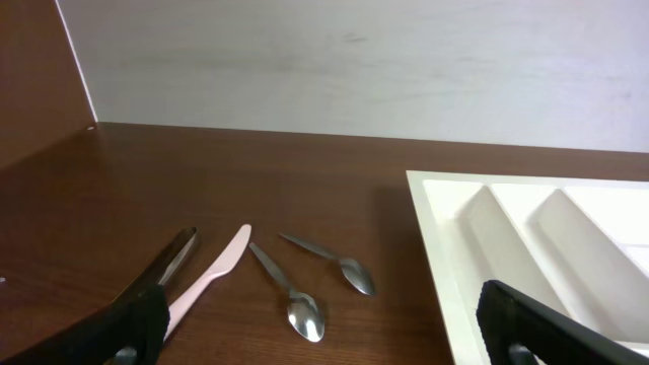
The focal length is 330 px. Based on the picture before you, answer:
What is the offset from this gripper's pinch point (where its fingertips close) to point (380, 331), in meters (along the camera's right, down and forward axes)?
(0.047, 0.089, 0.177)

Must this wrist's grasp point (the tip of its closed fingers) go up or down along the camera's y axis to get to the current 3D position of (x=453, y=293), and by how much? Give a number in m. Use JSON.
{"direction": "down", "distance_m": 0.050}

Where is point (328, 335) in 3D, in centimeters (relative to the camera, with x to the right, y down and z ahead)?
(0.2, 12.4, 26.9)

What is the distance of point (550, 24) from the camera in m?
0.49

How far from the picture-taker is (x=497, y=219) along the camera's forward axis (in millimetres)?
358

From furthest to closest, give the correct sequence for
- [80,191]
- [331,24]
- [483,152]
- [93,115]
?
[93,115] > [483,152] > [331,24] > [80,191]

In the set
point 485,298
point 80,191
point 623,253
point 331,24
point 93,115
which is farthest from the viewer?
point 93,115

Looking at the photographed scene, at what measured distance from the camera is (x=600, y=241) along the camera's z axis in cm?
31.4

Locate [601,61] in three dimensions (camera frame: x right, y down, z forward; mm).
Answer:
(432, -191, 509)

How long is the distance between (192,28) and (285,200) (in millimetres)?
354

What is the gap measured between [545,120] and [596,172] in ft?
0.38

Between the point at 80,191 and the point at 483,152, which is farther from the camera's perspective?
the point at 483,152

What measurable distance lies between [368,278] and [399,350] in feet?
0.24

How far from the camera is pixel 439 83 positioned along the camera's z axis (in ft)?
1.82

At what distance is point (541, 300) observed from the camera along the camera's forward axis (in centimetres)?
25.7

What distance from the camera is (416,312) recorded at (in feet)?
0.95

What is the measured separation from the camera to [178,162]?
0.52 metres

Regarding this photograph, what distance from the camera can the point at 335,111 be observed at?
0.60m

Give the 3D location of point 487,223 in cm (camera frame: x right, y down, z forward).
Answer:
(18.3, 4.5, 37.0)

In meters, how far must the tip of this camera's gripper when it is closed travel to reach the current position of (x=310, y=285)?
0.23

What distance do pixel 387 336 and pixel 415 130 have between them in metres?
0.42

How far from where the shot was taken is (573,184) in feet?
1.26

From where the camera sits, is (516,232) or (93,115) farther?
(93,115)

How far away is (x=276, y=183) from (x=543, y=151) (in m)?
0.47

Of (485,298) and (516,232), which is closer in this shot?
(485,298)

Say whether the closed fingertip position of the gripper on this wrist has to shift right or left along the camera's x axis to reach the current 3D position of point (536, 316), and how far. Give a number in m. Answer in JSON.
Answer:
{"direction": "right", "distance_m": 0.047}

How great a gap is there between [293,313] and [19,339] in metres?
0.22
